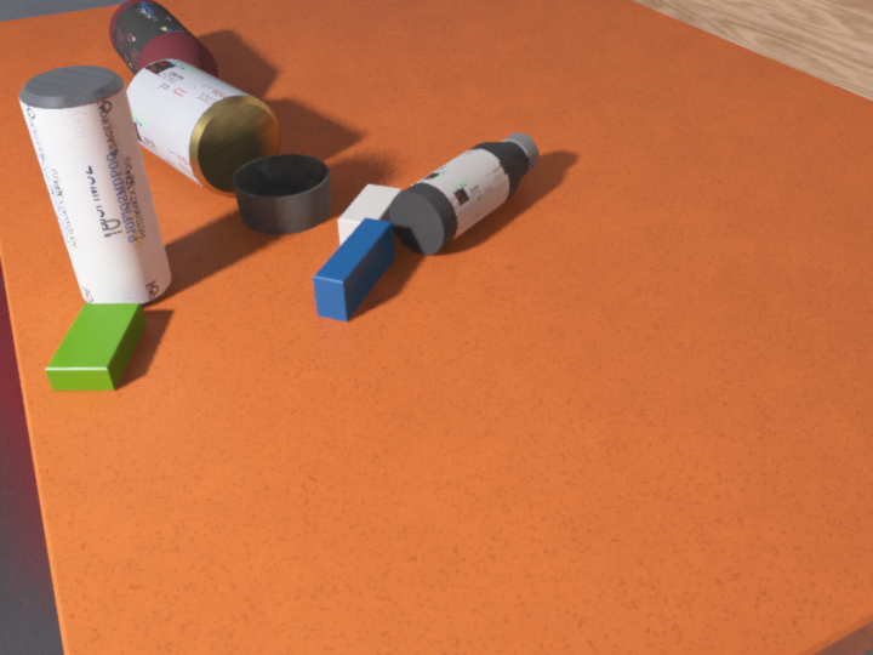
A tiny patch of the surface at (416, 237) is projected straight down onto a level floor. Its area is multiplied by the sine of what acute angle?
0 degrees

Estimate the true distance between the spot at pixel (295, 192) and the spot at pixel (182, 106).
9.7 cm

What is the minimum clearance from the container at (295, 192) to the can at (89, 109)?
6.8 cm

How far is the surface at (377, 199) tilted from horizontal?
0 degrees

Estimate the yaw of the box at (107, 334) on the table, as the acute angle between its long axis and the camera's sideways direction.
89 degrees

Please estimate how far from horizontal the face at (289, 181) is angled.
85 degrees

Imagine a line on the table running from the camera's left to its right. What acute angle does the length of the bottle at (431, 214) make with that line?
54 degrees

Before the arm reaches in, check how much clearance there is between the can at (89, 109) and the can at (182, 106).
7.7 cm

